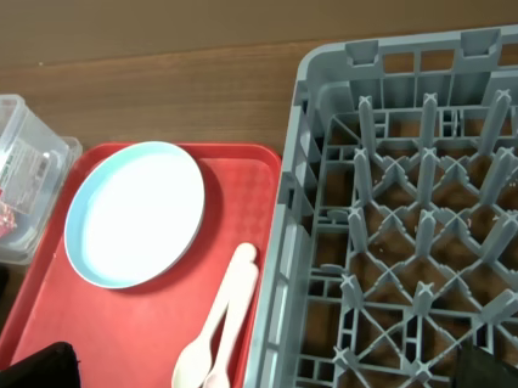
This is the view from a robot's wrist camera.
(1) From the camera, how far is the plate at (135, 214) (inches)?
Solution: around 18.4 inches
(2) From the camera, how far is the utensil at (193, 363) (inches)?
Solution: around 14.4 inches
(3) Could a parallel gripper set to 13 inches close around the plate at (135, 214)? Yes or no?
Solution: yes
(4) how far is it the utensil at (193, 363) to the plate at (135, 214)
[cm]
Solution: around 19.3 centimeters
